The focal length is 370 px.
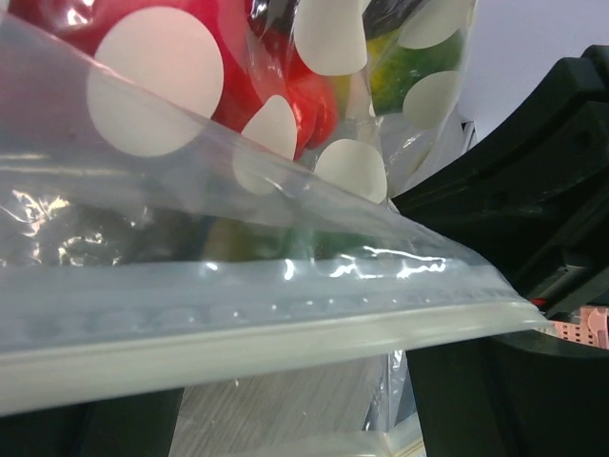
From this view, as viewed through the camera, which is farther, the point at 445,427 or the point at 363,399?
the point at 363,399

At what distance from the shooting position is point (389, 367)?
307 mm

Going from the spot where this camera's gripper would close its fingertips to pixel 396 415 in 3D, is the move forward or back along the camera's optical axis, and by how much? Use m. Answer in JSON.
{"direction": "forward", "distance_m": 0.161}

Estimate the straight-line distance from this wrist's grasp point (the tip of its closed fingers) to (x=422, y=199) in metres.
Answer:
0.066

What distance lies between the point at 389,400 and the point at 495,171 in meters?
0.222

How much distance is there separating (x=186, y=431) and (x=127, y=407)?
7.9 centimetres

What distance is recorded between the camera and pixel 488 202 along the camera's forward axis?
14.5 cm

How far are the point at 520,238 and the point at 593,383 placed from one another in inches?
4.72

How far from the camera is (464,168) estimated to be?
159 mm

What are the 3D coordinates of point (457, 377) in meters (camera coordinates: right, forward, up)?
(0.035, 0.086, -0.034)

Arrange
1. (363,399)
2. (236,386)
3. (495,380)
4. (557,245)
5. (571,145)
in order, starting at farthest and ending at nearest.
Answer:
(363,399) → (236,386) → (557,245) → (571,145) → (495,380)

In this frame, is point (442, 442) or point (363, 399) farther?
point (363, 399)

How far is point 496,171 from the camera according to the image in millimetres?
151

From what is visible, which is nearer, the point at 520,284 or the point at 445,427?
the point at 445,427

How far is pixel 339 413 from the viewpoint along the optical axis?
0.791ft

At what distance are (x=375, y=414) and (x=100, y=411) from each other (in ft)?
0.831

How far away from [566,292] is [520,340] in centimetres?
10.4

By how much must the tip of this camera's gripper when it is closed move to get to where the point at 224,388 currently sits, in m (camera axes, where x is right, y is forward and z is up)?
(-0.033, 0.015, -0.053)

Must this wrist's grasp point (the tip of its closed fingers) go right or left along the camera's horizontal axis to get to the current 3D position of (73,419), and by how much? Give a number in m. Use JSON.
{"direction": "left", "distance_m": 0.039}

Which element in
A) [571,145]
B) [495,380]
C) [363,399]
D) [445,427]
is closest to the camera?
[495,380]

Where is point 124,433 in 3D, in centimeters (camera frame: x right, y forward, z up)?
(-4.0, 8.1, -4.5)

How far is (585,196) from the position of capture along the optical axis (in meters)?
0.124

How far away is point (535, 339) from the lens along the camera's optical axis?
74 mm

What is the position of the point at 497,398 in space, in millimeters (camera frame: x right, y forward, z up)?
(36, 68, -31)

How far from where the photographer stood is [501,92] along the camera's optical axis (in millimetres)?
566

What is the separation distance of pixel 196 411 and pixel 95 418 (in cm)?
9.2

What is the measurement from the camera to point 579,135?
0.389 feet
